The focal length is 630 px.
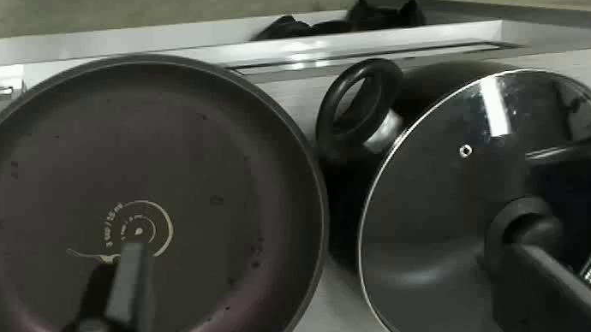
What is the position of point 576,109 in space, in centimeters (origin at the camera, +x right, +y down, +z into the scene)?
(22.1, -4.4, 54.3)

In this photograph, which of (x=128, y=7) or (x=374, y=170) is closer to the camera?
(x=374, y=170)

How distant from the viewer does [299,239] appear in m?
0.574

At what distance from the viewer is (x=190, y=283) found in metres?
0.574

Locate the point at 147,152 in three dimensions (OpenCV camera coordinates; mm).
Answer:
(-126, -12, 525)

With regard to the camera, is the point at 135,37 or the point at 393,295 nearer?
the point at 393,295

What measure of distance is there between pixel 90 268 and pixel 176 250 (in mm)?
79

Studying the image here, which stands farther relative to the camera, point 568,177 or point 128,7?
point 128,7

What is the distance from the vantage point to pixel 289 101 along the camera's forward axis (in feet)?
1.884

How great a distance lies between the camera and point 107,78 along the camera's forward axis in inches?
18.86

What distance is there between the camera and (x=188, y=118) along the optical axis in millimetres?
530

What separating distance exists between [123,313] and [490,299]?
0.507 m

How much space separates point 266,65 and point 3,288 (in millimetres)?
325

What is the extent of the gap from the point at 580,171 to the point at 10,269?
19.31 inches

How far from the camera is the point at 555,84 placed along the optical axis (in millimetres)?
524

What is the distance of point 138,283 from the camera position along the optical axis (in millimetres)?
128

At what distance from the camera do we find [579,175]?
0.575 m
